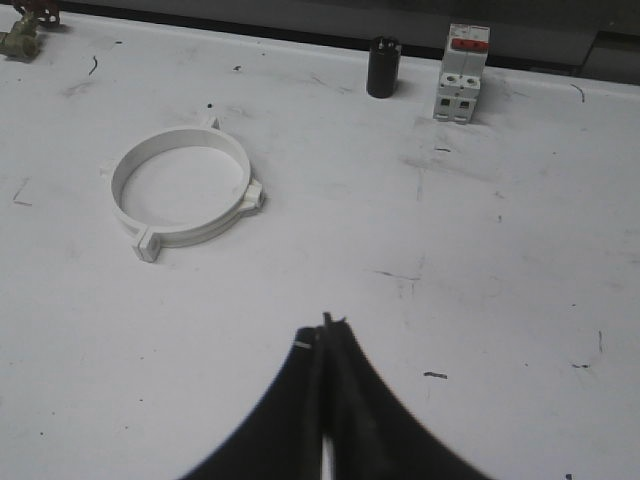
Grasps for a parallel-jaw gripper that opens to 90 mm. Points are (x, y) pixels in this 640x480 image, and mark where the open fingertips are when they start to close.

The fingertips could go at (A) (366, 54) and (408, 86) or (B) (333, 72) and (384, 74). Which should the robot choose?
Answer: A

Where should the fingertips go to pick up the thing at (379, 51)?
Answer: [[357, 70], [408, 74]]

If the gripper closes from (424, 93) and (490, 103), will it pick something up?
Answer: No

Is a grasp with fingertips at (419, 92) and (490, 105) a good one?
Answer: No

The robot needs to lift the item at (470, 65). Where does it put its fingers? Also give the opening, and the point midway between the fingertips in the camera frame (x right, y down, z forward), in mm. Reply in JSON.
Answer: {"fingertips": [[431, 61], [493, 70]], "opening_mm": 56, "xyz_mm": [134, -150, 458]}

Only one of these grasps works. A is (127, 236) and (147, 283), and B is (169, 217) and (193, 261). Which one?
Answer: B

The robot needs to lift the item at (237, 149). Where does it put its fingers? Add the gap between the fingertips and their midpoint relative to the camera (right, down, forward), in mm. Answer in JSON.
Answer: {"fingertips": [[100, 217], [137, 203]], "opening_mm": 30, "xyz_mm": [-166, -15, 415]}

